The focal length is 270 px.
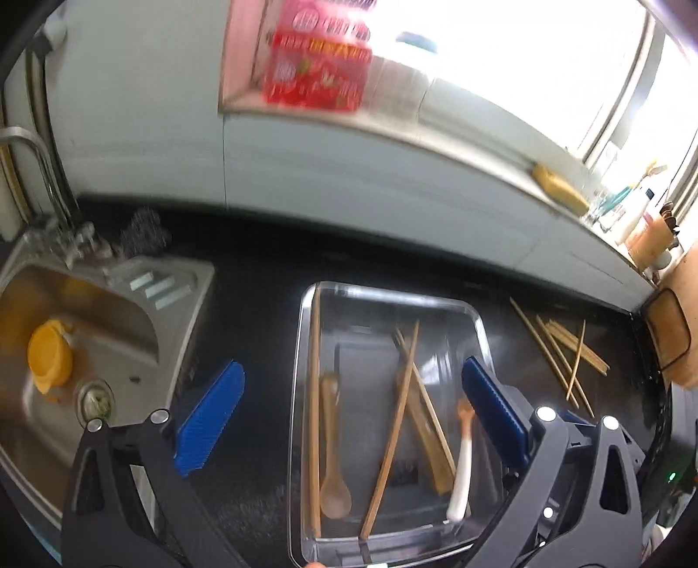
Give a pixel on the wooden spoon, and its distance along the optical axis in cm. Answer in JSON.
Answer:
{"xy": [332, 463], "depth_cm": 19.9}

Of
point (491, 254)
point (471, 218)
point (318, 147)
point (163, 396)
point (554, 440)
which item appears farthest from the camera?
point (491, 254)

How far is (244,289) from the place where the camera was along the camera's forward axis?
0.294 meters

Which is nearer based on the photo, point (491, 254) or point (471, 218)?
point (471, 218)

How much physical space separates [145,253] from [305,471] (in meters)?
0.297

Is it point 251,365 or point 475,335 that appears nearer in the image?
point 251,365

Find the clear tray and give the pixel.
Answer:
[306, 306]

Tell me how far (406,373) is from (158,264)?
32.1 cm

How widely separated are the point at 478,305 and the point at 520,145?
25.2 centimetres

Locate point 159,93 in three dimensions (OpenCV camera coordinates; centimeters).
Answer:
(-20.9, -21.2, 18.3)

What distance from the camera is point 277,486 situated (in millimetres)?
178

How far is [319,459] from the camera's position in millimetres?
198

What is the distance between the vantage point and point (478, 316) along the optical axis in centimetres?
29.2

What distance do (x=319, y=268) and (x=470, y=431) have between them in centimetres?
26.6

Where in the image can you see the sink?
[108,314]

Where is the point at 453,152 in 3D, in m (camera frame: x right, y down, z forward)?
(0.117, -0.147, 0.256)

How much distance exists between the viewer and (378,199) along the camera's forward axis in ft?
0.994

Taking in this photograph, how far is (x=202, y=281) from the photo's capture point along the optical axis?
27.5cm

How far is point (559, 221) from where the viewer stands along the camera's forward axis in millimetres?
297

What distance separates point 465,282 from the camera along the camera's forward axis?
0.389 meters
